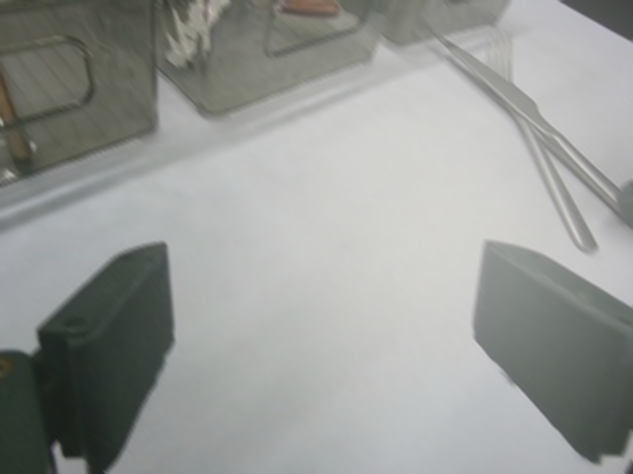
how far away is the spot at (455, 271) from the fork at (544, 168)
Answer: I get 11.6 cm.
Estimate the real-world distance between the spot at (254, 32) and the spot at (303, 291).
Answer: Estimated: 13.1 cm.
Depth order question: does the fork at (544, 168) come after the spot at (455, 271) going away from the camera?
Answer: yep
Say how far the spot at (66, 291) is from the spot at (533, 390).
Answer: Roughly 16.1 cm.
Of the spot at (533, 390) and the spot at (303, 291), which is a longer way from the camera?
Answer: The spot at (303, 291) is the more distant one.
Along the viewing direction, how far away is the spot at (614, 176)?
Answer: Close to 30.6 cm.
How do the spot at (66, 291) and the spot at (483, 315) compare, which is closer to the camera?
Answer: Going with the spot at (483, 315).
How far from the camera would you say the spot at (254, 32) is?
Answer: Somewhere near 21.2 cm.
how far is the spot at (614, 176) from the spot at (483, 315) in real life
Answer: They're about 27.3 cm apart.
